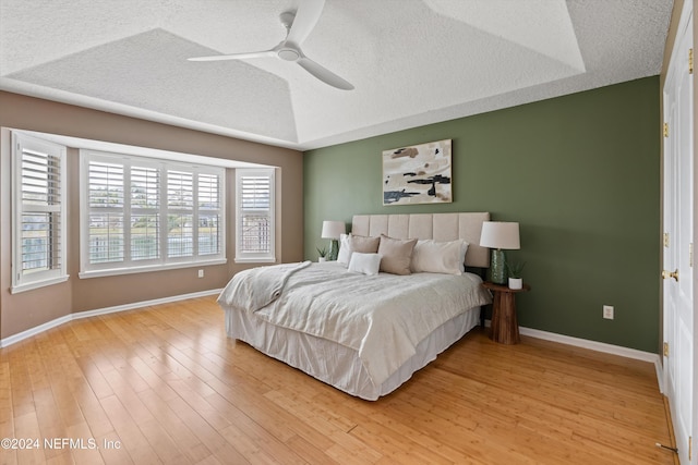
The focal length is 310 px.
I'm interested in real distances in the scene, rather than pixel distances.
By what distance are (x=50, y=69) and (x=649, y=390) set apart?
5.75 m

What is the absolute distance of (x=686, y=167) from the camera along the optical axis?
160 centimetres

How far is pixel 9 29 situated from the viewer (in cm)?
246

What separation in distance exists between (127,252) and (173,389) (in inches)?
119

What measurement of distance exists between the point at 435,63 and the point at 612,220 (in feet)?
7.53

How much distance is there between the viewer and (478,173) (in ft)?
12.5

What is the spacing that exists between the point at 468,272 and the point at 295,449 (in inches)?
109

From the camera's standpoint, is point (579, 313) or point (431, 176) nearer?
point (579, 313)

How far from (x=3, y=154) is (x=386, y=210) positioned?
4.40 meters

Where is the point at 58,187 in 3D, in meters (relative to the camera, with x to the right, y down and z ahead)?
(-3.58, -0.55, 3.83)

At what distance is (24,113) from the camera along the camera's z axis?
325 centimetres

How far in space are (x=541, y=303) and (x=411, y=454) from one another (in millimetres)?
2507

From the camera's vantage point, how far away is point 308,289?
9.11 ft

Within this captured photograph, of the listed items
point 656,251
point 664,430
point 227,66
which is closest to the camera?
point 664,430

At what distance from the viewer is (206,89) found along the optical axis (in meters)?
3.66

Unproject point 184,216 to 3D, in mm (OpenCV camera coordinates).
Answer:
(-2687, -268, 5082)

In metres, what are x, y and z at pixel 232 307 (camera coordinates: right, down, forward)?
(-1.22, 0.79, 3.26)

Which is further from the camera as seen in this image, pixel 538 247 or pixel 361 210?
pixel 361 210

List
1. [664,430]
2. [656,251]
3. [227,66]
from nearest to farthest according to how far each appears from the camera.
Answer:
[664,430]
[656,251]
[227,66]

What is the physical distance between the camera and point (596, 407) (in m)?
2.10

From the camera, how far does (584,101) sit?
10.3 feet

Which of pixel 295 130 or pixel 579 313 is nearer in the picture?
pixel 579 313

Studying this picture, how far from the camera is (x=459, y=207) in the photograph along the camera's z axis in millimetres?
3977
